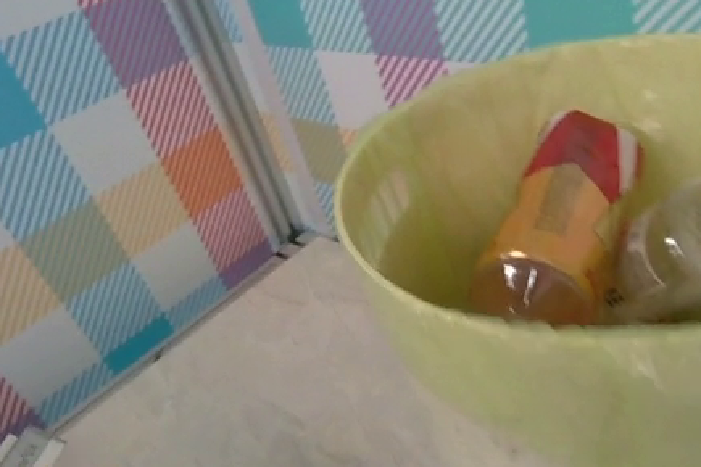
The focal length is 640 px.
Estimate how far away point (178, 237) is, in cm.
78.8
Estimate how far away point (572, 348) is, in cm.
19.9
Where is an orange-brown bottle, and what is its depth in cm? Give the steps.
Pixel: (542, 269)
Endpoints: (515, 207), (615, 236)
Apparent size = √((615 - 515)² + (236 - 207)²) = 104 px
Physical size ≈ 5.3 cm
Depth = focal length × physical size / apparent size = 640 × 5.3 / 104 = 32.6 cm
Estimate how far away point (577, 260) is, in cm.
30.3
